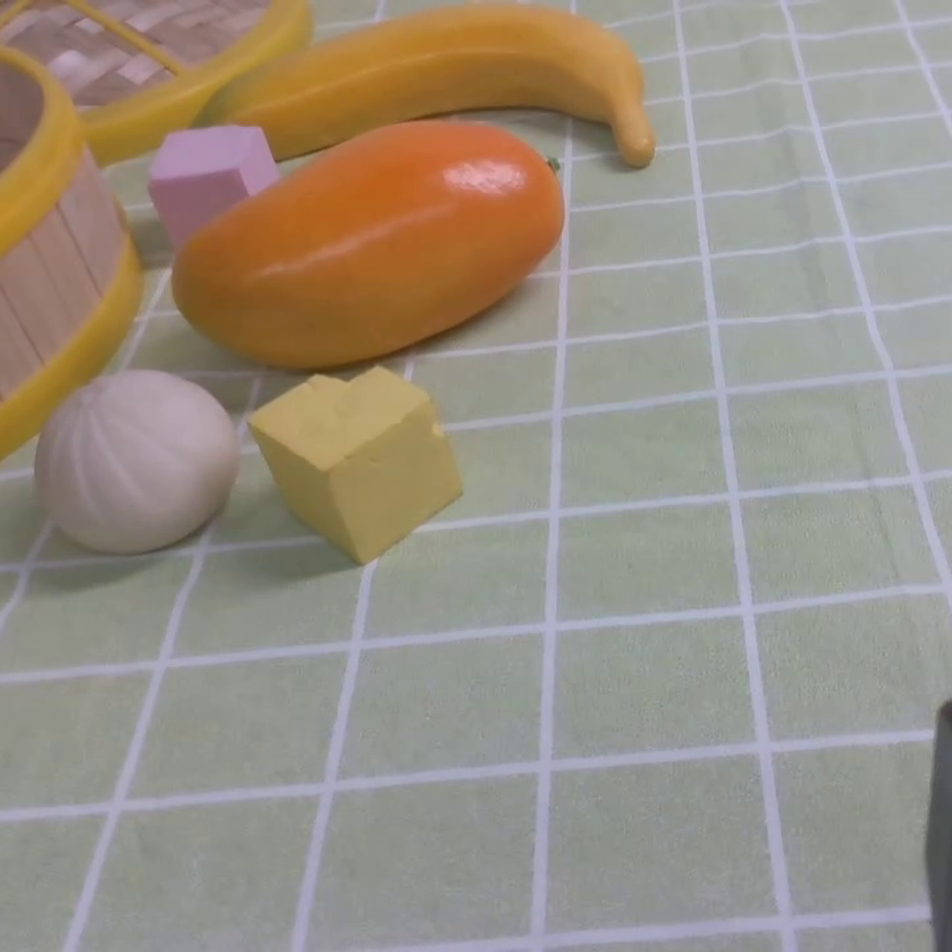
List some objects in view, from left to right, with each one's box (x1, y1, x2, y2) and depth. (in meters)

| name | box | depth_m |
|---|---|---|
| white garlic bulb | [34, 370, 239, 554] | 0.303 |
| pink cube | [148, 126, 279, 247] | 0.408 |
| orange papaya | [172, 120, 565, 370] | 0.349 |
| yellow banana | [194, 3, 654, 168] | 0.472 |
| yellow cube | [250, 368, 463, 563] | 0.294 |

